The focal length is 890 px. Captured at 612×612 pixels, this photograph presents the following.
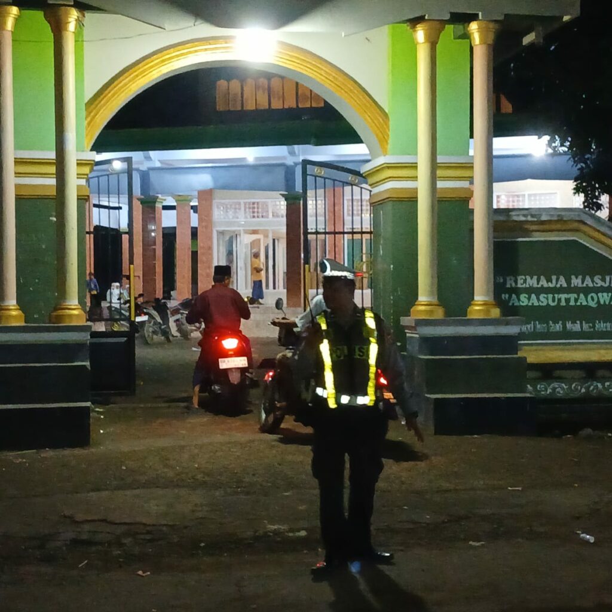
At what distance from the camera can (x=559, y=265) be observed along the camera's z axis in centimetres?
902

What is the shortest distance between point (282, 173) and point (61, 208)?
1408 centimetres

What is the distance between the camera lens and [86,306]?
8.79 m

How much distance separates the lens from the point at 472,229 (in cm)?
907

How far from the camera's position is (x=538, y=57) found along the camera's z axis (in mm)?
13219

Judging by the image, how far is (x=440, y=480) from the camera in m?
6.49

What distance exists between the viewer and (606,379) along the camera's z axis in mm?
8766

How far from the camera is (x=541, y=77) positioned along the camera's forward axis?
13.4 m

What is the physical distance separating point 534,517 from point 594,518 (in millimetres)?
381

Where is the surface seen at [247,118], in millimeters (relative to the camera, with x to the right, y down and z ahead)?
(-1147, -3688, 17422)

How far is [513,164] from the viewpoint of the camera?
20.0 meters

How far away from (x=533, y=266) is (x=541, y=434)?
5.65ft

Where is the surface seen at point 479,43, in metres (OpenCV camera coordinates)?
(1.62, -2.45, 8.26)

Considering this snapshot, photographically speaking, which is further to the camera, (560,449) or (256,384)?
(256,384)

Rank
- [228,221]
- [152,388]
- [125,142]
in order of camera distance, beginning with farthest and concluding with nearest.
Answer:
[228,221], [125,142], [152,388]

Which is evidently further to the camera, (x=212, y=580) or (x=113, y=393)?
(x=113, y=393)

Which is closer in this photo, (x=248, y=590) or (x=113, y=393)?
(x=248, y=590)

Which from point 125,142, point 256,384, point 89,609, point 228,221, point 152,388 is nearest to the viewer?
point 89,609

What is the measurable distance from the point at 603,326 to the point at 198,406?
14.4 ft

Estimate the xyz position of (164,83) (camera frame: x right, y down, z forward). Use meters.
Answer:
(-2.71, -4.25, 16.94)

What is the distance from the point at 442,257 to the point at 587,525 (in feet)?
12.9

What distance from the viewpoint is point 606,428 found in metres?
8.75

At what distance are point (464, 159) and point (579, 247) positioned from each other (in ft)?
4.93
